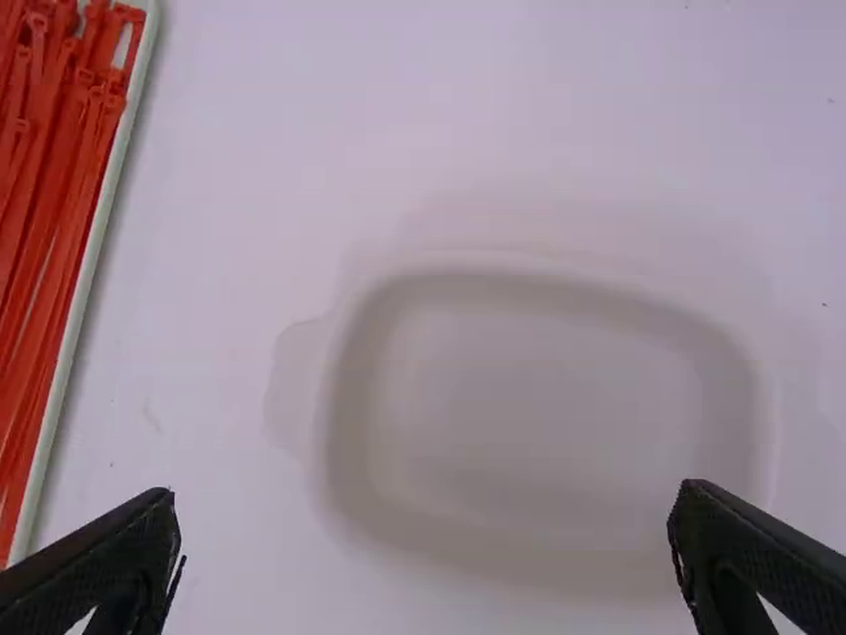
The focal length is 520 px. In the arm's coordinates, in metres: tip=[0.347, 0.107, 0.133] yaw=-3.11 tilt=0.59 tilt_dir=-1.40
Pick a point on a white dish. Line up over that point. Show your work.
White dish: at (529, 398)
Going straight down, the gripper lands at: (460, 436)
Gap right in the picture ~ 0.035 m
Gap up in the picture ~ 0.018 m
Picture right, in the arm's axes = (cos(yaw), sin(yaw)) = (cos(-3.11), sin(-3.11)) = (-1.000, -0.032)
Picture up, in the arm's axes = (-sin(yaw), cos(yaw)) = (0.032, -1.000)
Move = gap right * picture right + gap up * picture up = 0.035 * (-1.000, -0.032) + 0.018 * (0.032, -1.000) = (-0.034, -0.019) m
Target = tip + move = (0.347, 0.107) + (-0.034, -0.019) = (0.313, 0.088) m
Distance to move = sqrt((-0.034)**2 + (-0.019)**2) = 0.039 m
Lined up before moving (within 0.02 m)? 0.039 >= 0.02, so no
